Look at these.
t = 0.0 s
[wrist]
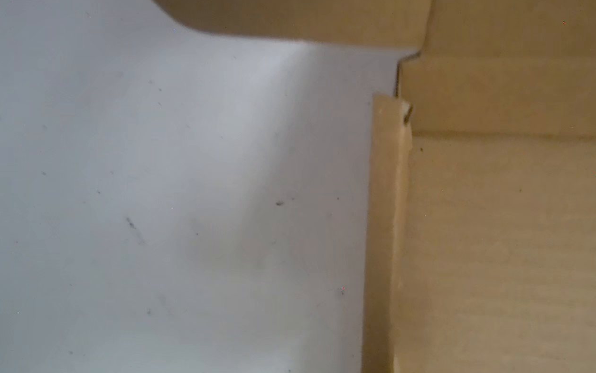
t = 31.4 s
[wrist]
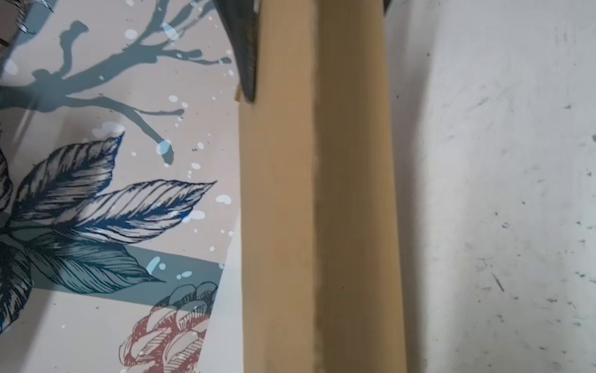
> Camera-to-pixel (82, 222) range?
~55.8 cm
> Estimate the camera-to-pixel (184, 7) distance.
~67.5 cm
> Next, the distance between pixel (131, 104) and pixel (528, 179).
~62.1 cm
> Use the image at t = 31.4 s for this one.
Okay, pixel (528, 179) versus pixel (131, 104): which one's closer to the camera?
pixel (528, 179)
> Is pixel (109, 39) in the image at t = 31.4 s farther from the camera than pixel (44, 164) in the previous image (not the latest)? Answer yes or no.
yes
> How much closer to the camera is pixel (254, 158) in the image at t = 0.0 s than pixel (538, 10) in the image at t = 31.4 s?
5.9 cm
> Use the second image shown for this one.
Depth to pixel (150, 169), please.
~61.3 cm
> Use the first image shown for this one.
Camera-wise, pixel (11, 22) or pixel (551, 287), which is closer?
pixel (551, 287)
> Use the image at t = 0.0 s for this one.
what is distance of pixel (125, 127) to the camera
~16.1 cm
